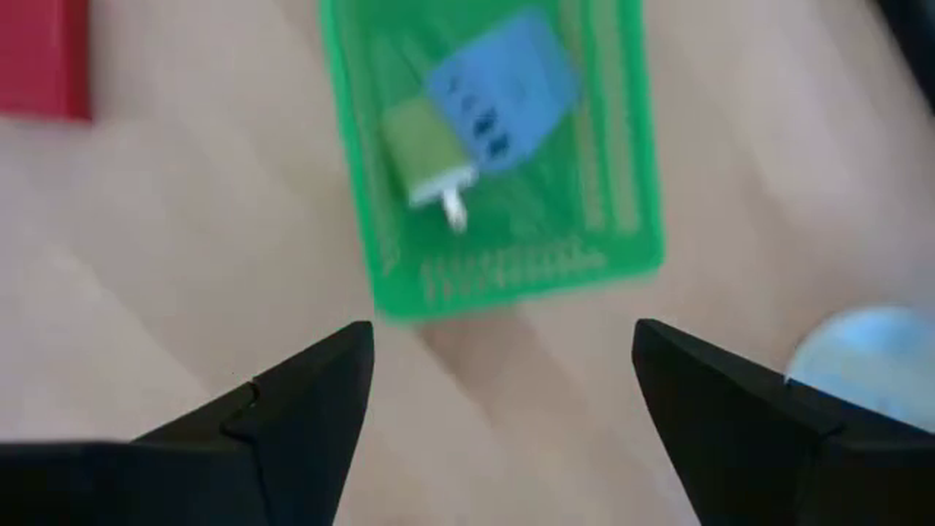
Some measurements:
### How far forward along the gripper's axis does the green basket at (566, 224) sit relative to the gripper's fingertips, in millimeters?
129 millimeters

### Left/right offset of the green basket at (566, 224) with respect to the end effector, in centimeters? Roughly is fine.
Right: 4 centimeters

